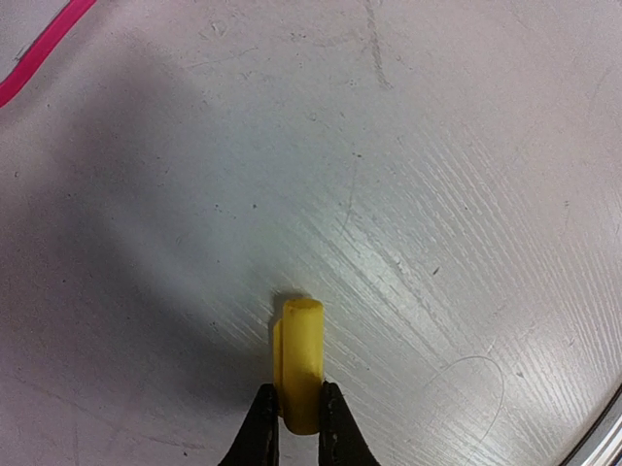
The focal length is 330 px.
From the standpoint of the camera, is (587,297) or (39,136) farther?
(587,297)

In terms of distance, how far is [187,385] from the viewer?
0.303 ft

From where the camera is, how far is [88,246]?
86mm

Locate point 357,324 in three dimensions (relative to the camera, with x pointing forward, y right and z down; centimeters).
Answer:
(9.8, 1.7, 3.0)

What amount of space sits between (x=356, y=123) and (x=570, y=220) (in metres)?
0.102

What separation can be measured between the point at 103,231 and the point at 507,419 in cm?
17.6

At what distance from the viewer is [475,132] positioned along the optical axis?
9.9 cm

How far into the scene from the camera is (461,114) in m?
0.097

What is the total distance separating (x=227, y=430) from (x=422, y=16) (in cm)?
15.6

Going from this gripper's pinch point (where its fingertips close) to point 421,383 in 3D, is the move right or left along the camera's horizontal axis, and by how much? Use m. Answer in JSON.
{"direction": "right", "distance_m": 0.042}

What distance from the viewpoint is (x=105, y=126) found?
8.3cm

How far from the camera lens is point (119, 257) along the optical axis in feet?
0.286

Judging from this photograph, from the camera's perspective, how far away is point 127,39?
82mm

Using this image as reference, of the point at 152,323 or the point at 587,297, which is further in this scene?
the point at 587,297

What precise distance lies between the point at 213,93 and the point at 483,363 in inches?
5.21

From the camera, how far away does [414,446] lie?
10.6cm

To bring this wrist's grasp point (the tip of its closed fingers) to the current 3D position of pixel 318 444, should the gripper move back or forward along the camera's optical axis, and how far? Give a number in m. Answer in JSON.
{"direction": "back", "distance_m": 0.032}

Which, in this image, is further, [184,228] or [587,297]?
[587,297]

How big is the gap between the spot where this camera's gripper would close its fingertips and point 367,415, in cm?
2.7

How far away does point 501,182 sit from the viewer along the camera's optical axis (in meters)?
0.101

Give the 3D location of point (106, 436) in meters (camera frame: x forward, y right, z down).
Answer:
(0.090, -0.072, 0.077)

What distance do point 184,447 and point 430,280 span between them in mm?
103

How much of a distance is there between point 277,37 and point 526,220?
107 millimetres

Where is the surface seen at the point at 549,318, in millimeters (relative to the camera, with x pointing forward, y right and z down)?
(110, 105, 39)

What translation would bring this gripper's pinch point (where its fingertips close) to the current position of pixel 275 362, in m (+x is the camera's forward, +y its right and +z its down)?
(-0.006, -0.008, -0.013)
